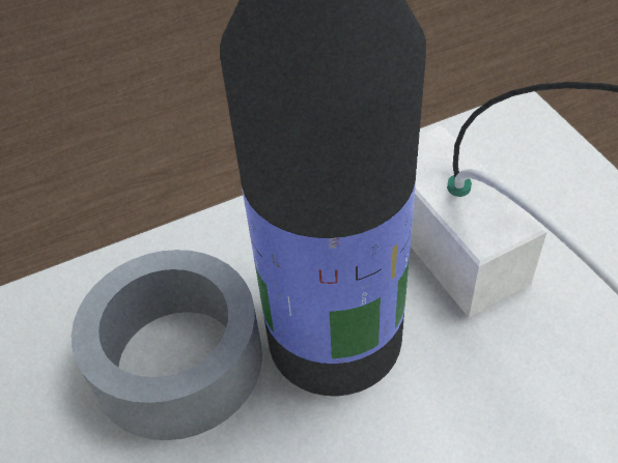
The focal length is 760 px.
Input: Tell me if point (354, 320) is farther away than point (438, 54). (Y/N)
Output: N.
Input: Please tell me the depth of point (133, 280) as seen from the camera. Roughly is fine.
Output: Approx. 0.48 m.
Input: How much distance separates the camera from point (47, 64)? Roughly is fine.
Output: Approx. 2.18 m.
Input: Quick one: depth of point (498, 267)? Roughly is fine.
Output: Approx. 0.47 m.
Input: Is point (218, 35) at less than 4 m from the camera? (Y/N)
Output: Y.
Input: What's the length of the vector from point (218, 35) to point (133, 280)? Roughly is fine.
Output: Approx. 1.86 m.
